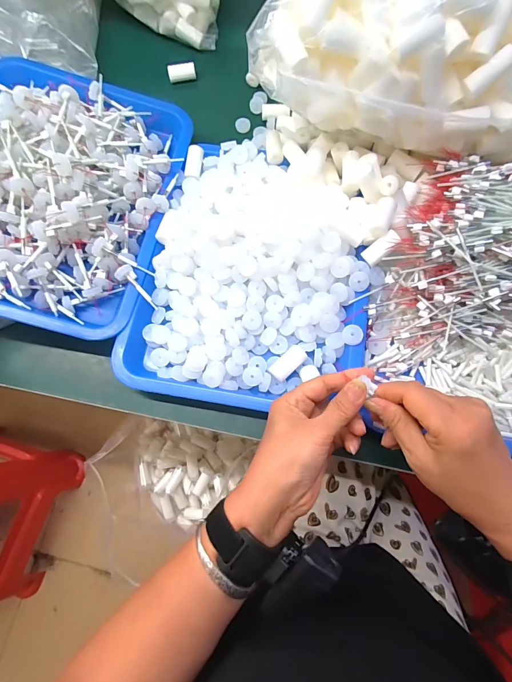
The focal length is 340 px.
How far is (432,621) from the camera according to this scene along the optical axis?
35.4 cm

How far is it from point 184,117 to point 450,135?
1.038ft

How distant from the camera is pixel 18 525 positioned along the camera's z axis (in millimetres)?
857

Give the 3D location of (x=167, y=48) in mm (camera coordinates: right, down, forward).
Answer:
(-142, -472, 542)

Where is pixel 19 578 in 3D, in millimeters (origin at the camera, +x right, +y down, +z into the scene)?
(-615, 616, 873)

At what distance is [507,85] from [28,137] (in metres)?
0.498

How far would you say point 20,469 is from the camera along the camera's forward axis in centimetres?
90.3

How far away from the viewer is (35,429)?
1.132 metres

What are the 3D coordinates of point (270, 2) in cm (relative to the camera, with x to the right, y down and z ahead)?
(1.3, -29.4, 29.2)

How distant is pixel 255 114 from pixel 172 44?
20.4cm

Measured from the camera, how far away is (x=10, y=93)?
0.364m

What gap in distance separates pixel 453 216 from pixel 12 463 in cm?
109.2

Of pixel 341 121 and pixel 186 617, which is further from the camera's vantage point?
pixel 341 121

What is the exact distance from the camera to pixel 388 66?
0.294 meters

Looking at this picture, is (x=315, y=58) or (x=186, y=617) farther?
(x=315, y=58)

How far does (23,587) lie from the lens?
0.951 m

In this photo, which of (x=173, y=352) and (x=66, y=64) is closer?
(x=173, y=352)

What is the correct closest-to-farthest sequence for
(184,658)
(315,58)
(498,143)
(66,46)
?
1. (184,658)
2. (315,58)
3. (498,143)
4. (66,46)

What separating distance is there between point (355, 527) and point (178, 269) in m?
0.393

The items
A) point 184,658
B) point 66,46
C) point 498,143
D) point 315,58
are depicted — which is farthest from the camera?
point 66,46

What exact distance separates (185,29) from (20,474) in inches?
42.12

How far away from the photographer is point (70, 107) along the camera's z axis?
385 millimetres

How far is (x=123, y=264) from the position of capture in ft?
1.236
